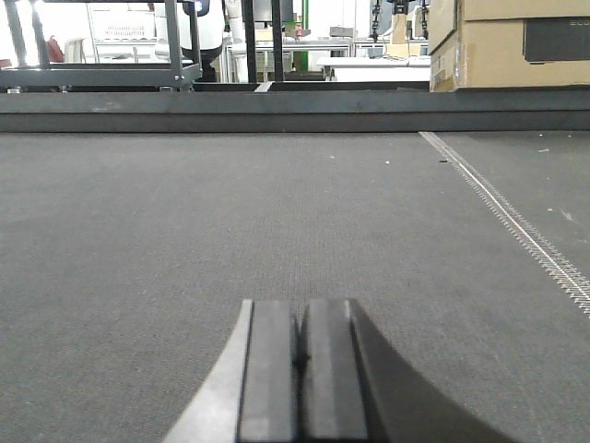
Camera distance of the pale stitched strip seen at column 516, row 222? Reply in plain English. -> 53.1 cm from the camera.
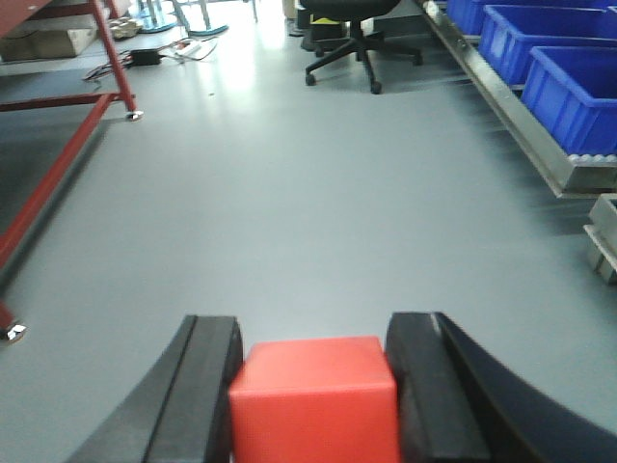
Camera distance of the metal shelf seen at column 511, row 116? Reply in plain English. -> 150.9 cm from the camera.
